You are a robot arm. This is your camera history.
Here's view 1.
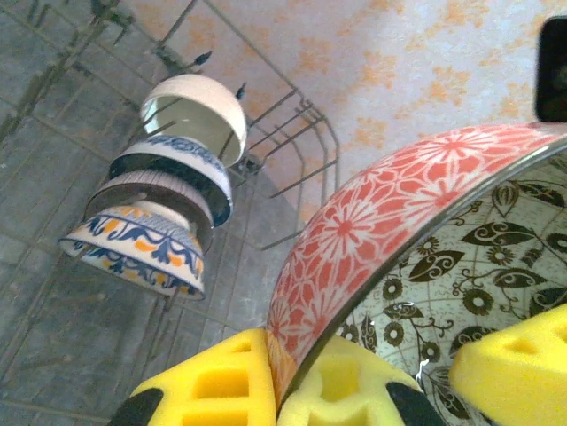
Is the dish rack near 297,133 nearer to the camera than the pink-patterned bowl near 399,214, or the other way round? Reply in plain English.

It looks like the pink-patterned bowl is nearer.

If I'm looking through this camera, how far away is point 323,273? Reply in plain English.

Maybe 7 centimeters.

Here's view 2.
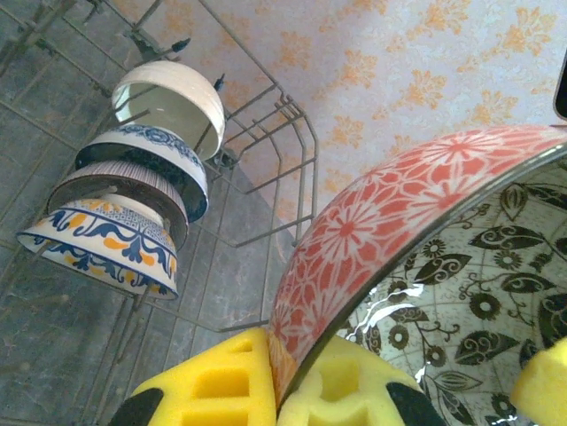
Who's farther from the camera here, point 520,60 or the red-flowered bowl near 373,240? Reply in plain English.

It's point 520,60.

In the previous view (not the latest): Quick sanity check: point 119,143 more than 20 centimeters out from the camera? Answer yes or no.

yes

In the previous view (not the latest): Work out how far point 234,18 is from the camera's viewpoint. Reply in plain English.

Its depth is about 52 centimeters.

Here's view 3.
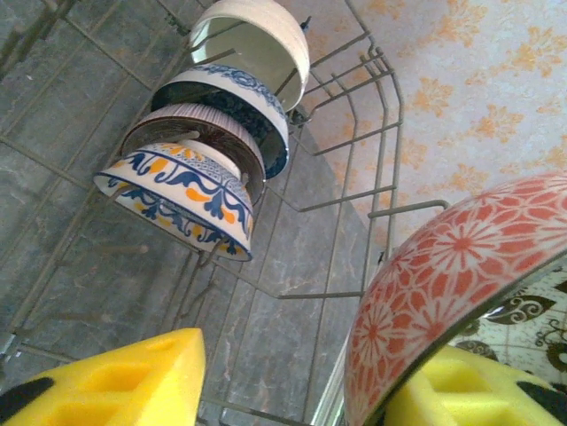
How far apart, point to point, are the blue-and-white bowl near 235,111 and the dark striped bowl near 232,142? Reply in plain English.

They're about 3 centimeters apart.

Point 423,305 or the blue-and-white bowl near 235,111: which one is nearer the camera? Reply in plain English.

I'd say point 423,305.

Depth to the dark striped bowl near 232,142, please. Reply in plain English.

25 centimeters or so.

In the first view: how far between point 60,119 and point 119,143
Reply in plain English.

They're about 6 centimeters apart.

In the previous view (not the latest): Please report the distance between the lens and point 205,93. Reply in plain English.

Around 34 centimeters.

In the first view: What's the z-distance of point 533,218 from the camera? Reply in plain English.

Estimated at 11 centimeters.

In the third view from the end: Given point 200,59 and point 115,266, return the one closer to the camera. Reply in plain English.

I'd say point 115,266.

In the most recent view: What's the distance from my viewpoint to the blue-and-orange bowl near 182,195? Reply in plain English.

20 centimeters from the camera.

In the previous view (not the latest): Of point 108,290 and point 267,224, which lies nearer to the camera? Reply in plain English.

Going with point 108,290.

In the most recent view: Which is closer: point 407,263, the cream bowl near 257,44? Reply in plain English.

Looks like point 407,263.

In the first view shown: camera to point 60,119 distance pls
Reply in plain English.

Its depth is about 37 centimeters.

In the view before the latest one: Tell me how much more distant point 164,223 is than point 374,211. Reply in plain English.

I'd say 22 centimeters.

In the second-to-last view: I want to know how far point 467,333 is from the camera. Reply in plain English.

The camera is 13 centimeters from point 467,333.

